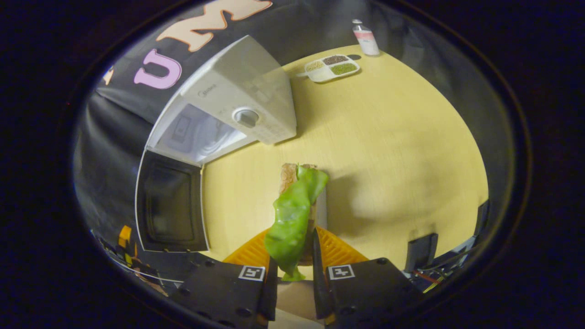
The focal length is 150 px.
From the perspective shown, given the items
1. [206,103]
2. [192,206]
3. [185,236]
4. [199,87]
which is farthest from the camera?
[192,206]

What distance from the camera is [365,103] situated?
0.893 ft

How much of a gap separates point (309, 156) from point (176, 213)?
0.47 m

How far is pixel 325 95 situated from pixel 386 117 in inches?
6.75

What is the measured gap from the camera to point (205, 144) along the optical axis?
0.43m

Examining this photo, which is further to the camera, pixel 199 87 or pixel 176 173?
pixel 176 173

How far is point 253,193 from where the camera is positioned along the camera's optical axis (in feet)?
1.15

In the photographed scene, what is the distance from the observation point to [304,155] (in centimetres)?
31.4

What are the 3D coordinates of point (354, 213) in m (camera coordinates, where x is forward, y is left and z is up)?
(0.231, -0.110, -0.088)

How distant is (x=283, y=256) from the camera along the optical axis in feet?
0.30

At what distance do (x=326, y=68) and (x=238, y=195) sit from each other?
0.50 metres

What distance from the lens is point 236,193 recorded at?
0.38 m

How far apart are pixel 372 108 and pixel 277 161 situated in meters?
0.26

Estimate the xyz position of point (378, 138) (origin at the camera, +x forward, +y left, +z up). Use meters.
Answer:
(0.244, -0.169, 0.069)

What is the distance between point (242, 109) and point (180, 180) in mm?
380

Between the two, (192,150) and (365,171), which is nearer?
(365,171)

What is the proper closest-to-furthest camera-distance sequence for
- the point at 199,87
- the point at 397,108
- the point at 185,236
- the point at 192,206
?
the point at 199,87 < the point at 397,108 < the point at 185,236 < the point at 192,206

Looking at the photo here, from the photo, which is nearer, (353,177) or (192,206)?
(353,177)

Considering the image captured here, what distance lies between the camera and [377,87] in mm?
261

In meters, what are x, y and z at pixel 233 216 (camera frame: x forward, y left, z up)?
(0.365, 0.162, -0.149)

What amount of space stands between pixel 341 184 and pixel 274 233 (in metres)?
0.19

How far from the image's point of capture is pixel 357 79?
29.4 centimetres

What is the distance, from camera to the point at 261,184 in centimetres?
34.7
